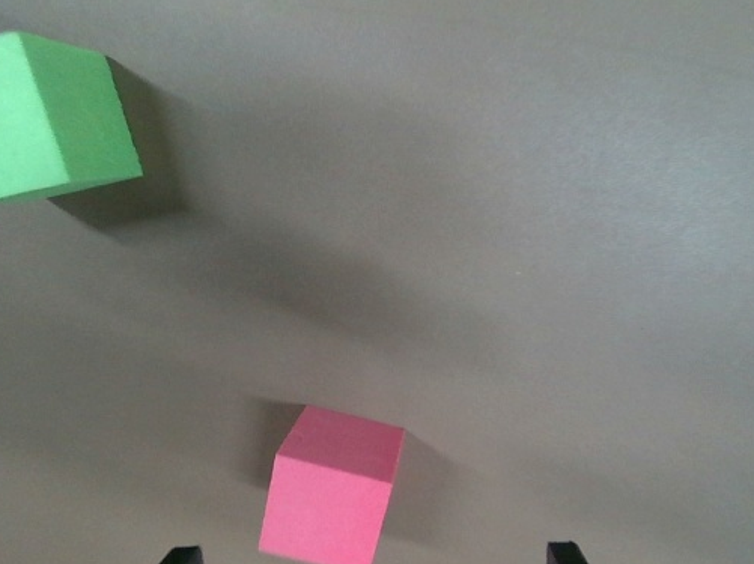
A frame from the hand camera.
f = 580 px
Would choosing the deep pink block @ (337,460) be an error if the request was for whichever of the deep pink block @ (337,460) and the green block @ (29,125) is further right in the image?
No
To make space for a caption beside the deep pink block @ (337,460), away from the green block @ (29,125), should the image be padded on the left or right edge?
Right
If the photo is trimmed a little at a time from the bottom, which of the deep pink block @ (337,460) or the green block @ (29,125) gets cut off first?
The deep pink block
